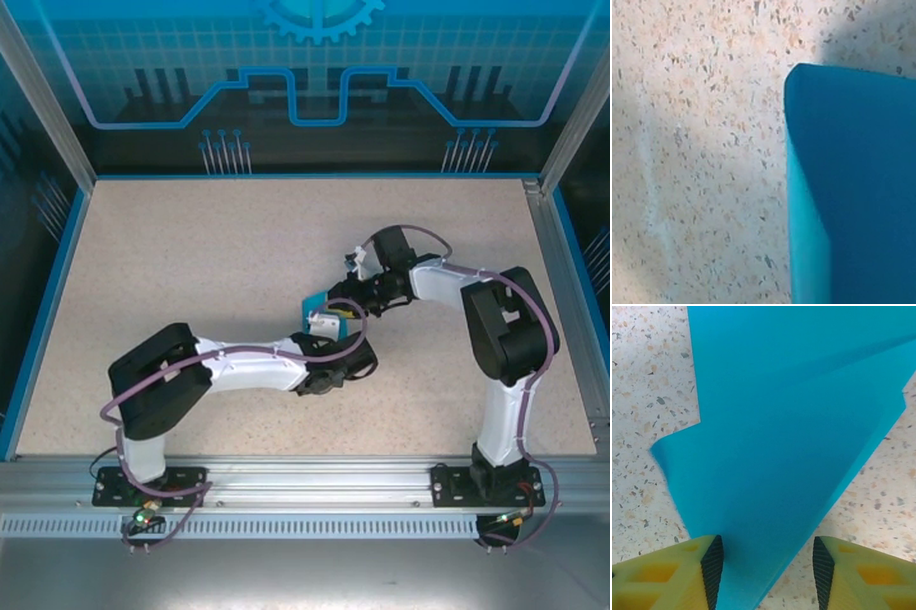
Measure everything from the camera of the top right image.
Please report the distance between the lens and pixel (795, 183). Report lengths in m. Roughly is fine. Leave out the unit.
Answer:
0.15
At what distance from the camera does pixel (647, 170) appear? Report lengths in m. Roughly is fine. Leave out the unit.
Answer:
0.26
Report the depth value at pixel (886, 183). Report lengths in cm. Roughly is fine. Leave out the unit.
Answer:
12
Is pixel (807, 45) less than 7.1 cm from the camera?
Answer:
No.
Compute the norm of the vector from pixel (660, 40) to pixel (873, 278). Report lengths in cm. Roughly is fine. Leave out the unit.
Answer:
14
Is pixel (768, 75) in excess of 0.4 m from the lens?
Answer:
No.
